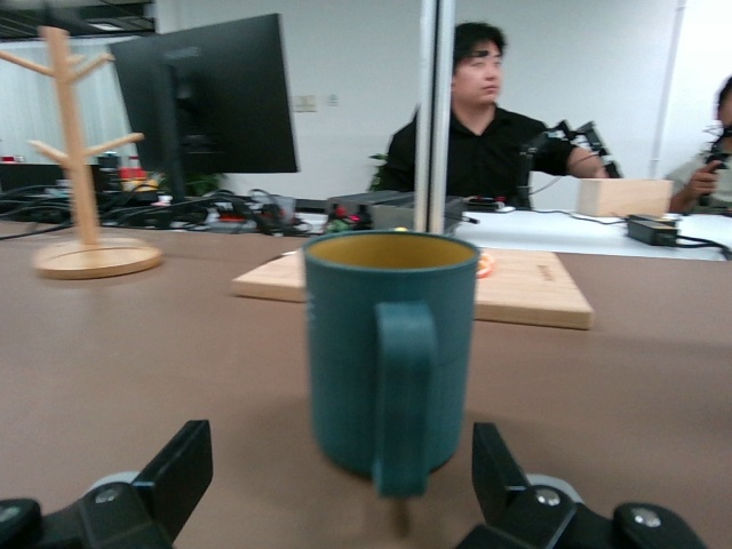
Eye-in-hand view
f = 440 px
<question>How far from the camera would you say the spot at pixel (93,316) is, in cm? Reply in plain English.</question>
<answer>The estimated depth of the spot at pixel (93,316) from the camera is 38.5 centimeters.</answer>
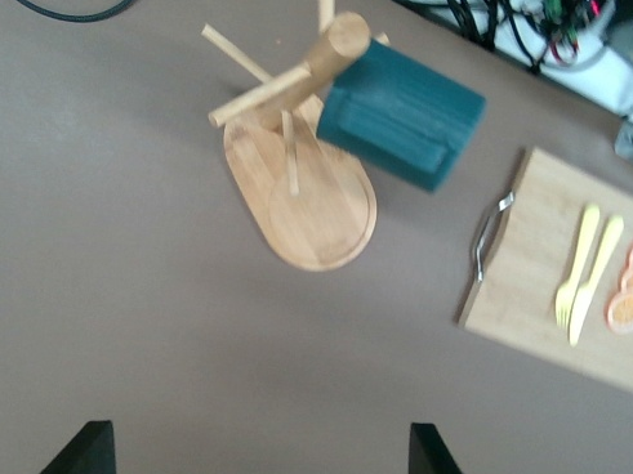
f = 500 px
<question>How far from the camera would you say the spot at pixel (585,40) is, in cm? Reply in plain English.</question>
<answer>The estimated depth of the spot at pixel (585,40) from the camera is 66.9 centimeters.</answer>
